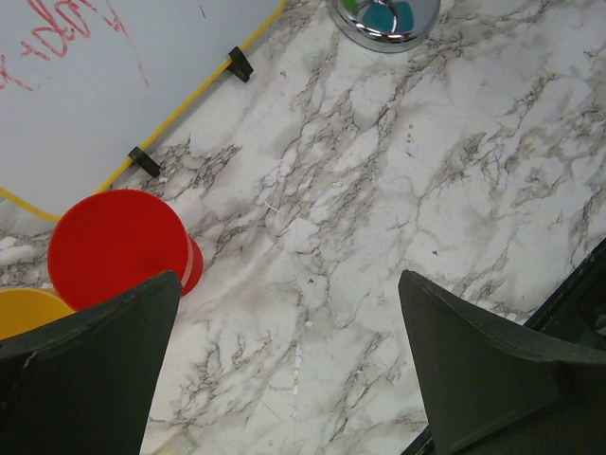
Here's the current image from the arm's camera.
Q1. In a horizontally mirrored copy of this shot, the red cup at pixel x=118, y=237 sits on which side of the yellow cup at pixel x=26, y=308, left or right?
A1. left

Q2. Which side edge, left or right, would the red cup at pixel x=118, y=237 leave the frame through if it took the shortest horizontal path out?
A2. left

